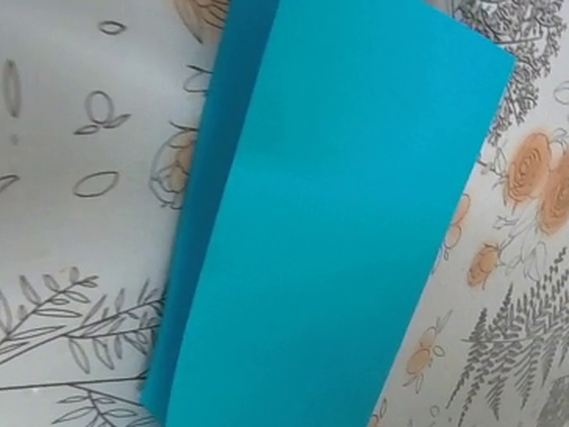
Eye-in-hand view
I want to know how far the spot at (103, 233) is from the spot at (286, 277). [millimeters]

It comes to 45 millimeters.

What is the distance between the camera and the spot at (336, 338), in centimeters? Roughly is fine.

Estimated at 17 centimeters.

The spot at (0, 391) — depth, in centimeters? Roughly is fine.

12 centimeters or so.

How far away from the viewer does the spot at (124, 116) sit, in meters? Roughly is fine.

Estimated at 0.12 meters.

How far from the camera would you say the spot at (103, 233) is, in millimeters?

Somewhere near 121 millimeters.

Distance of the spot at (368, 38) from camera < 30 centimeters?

yes

